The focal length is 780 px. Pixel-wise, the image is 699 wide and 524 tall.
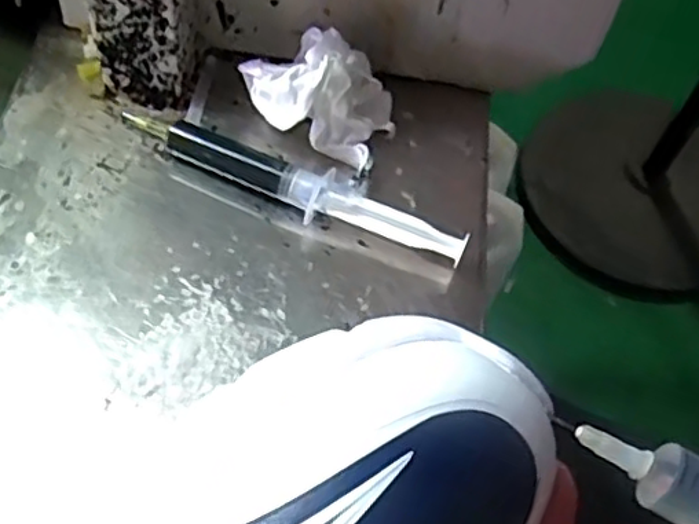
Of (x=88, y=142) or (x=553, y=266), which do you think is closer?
(x=88, y=142)

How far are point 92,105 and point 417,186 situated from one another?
163 mm

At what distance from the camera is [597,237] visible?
4.007ft

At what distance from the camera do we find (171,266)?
1.122ft

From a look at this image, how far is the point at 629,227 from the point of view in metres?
1.227

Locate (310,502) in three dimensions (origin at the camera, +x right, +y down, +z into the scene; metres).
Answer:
(-0.008, 0.049, 0.156)

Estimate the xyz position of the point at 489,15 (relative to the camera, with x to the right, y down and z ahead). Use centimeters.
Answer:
(6.6, -11.5, 38.1)

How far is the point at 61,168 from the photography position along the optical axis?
1.189 feet

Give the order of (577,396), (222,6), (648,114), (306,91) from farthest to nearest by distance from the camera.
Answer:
(648,114), (577,396), (222,6), (306,91)

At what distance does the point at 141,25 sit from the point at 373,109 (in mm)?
113

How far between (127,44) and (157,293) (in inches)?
4.64

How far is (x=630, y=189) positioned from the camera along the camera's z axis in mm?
1241

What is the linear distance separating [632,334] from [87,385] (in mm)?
1025

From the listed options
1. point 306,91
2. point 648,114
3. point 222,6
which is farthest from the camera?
point 648,114

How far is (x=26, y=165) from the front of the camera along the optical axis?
0.360 meters

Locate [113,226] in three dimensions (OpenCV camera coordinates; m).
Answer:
(-0.106, -0.016, 0.349)

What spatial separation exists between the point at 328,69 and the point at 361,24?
56 millimetres

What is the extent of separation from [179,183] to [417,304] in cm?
12.5

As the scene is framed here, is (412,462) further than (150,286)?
No

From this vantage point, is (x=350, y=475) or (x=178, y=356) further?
(x=178, y=356)

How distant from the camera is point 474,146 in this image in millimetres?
400

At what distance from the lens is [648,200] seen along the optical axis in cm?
124.3

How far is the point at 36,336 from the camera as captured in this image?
0.320 metres
